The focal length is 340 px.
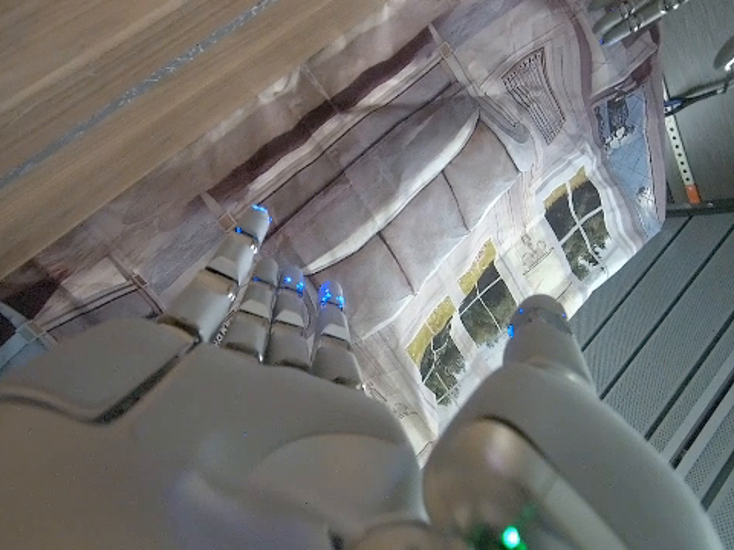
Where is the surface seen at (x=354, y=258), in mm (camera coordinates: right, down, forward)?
(-27, -26, 628)

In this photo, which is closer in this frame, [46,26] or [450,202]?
[46,26]

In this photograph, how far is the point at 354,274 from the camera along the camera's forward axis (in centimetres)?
63.1

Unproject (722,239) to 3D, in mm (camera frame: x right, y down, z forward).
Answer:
(1728, -157, 1903)

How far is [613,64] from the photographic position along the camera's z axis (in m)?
0.958

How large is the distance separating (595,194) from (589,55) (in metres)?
0.319

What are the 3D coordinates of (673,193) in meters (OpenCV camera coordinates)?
(1.722, -0.424, 2.174)

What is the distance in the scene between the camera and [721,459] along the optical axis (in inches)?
47.63

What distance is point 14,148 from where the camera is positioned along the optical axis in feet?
0.799

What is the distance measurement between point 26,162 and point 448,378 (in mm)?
831

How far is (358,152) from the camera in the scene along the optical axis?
637 millimetres

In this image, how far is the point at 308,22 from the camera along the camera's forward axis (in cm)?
47.7

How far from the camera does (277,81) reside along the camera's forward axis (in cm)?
61.6

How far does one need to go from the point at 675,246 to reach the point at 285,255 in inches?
89.17

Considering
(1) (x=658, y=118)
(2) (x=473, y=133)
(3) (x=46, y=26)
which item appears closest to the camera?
(3) (x=46, y=26)

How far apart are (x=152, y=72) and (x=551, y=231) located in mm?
937

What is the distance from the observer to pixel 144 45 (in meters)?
0.261

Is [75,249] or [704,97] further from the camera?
[704,97]

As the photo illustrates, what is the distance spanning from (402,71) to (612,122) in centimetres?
64.7

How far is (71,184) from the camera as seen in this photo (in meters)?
0.361

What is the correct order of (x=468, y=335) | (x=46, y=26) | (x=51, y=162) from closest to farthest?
1. (x=46, y=26)
2. (x=51, y=162)
3. (x=468, y=335)

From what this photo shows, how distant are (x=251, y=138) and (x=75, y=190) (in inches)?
11.07

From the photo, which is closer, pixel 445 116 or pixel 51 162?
pixel 51 162
